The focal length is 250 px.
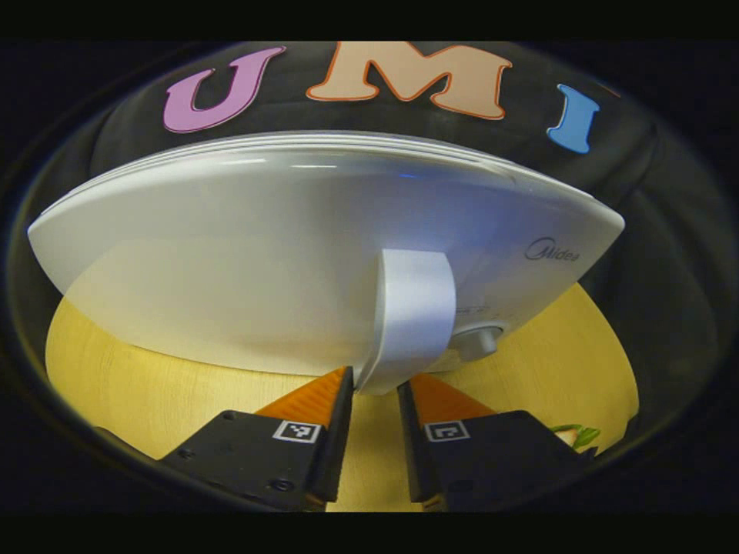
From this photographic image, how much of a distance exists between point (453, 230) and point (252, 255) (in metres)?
0.073

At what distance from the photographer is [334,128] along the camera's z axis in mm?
357

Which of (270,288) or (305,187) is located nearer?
(305,187)

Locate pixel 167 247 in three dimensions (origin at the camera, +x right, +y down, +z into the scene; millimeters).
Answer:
(-86, -15, 77)

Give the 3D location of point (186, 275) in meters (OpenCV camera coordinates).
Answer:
(-0.086, -0.001, 0.092)

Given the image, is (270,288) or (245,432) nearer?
(245,432)

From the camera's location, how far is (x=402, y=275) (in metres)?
0.080

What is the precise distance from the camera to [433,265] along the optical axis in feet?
0.276

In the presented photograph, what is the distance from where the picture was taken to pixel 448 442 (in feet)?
0.205

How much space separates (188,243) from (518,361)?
34.7 cm

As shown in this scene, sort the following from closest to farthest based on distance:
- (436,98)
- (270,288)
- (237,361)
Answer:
1. (270,288)
2. (237,361)
3. (436,98)

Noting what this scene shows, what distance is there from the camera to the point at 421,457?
59 millimetres

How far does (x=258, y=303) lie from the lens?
11.0 cm

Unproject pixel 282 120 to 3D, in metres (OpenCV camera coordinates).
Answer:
(-0.158, -0.319, 0.336)

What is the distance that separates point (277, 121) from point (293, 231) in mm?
422

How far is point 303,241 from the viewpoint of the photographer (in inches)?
3.16

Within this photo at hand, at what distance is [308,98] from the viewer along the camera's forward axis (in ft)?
0.998

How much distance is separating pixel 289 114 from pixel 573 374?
0.661 meters

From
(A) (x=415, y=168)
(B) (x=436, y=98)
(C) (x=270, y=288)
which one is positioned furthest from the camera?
(B) (x=436, y=98)

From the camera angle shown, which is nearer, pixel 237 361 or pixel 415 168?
pixel 415 168

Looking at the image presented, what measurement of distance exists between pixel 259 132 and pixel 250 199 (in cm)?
43.4

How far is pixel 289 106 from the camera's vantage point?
1.029 ft
